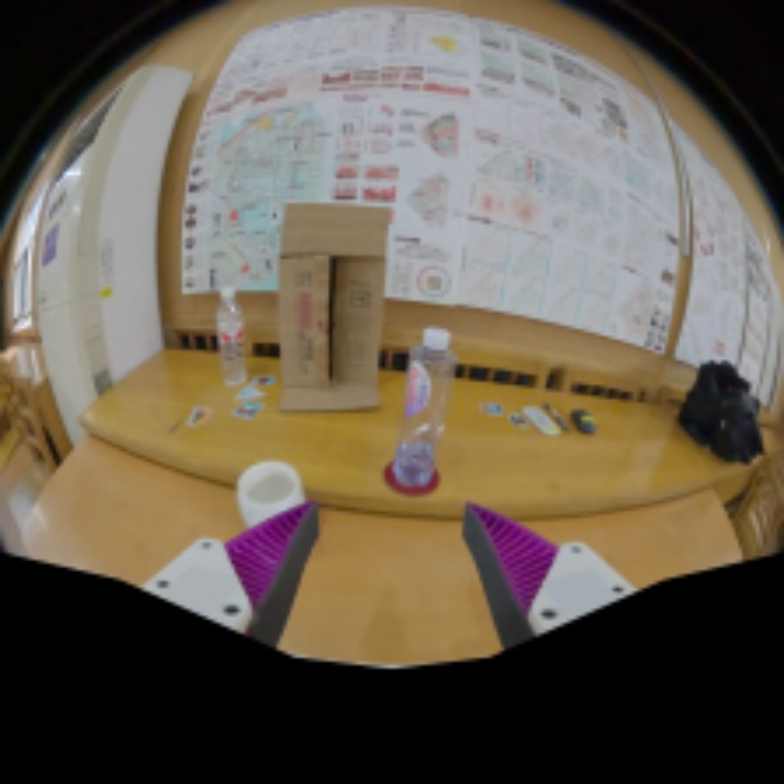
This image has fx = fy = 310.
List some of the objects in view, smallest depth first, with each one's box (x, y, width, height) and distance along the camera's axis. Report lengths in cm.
1. clear plastic bottle: [392, 329, 63, 157]; 36.3 cm
2. white cup: [238, 462, 66, 66]; 38.8 cm
3. small card: [186, 406, 28, 21]; 54.3 cm
4. cardboard box: [280, 203, 112, 207]; 55.6 cm
5. small card: [231, 402, 31, 18]; 58.3 cm
6. clear plastic bottle: [217, 287, 31, 98]; 59.2 cm
7. black computer mouse: [570, 410, 28, 24]; 63.8 cm
8. white remote control: [525, 406, 35, 28]; 68.2 cm
9. wooden chair: [550, 368, 94, 34]; 83.4 cm

